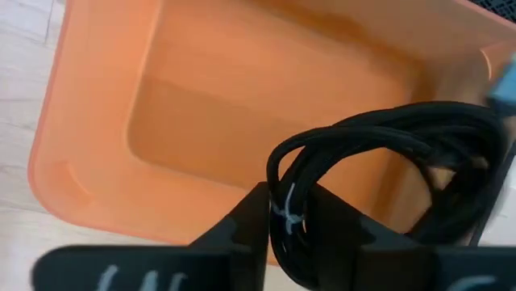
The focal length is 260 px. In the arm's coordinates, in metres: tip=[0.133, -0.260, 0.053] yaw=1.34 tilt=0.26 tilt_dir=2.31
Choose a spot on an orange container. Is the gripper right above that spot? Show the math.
Orange container: pixel (192, 79)
Spot straight below the gripper: (284, 190)
Gap right in the picture ~ -0.040 m
Gap up in the picture ~ 0.049 m
Picture right, in the arm's axes = (cos(yaw), sin(yaw)) = (cos(1.34), sin(1.34)) = (0.229, 0.973)
Picture up, in the arm's axes = (-sin(yaw), cos(yaw)) = (-0.973, 0.229)
Move = gap right * picture right + gap up * picture up = -0.040 * (0.229, 0.973) + 0.049 * (-0.973, 0.229) = (-0.057, -0.028) m
Target = tip + move = (0.133, -0.260) + (-0.057, -0.028) = (0.076, -0.288) m
Distance to move = sqrt((-0.057)**2 + (-0.028)**2) = 0.064 m
Lined up (within 0.02 m)? 0.064 >= 0.02, so no
